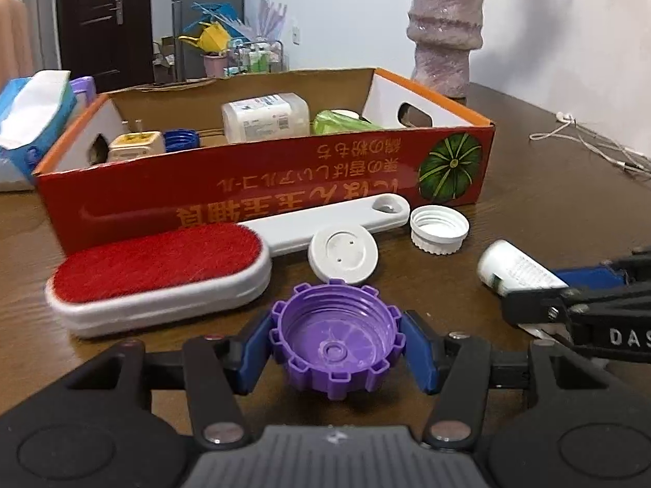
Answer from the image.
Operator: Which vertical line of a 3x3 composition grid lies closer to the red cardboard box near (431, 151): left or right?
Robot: right
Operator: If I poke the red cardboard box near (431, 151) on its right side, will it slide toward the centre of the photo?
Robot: yes
